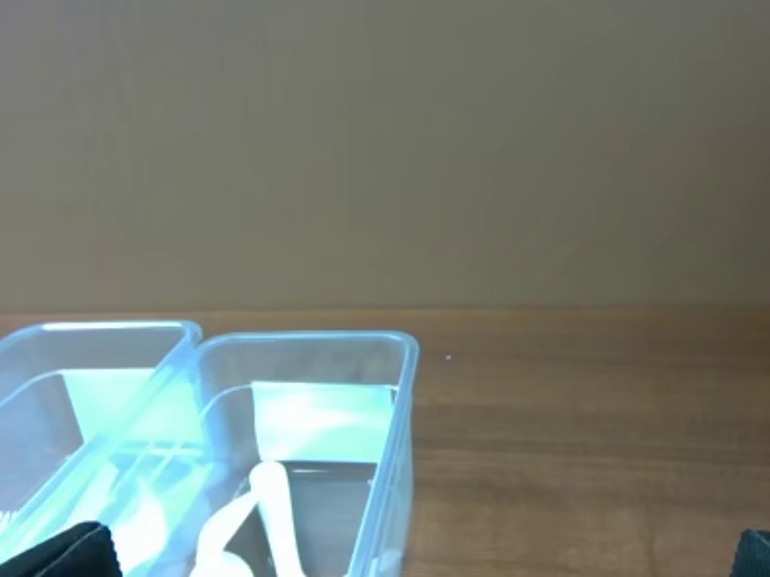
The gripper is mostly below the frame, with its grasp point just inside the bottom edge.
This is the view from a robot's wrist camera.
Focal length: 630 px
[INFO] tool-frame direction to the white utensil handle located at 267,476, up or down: down
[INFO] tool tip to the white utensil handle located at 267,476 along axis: 0.242 m
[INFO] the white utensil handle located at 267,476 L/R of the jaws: left
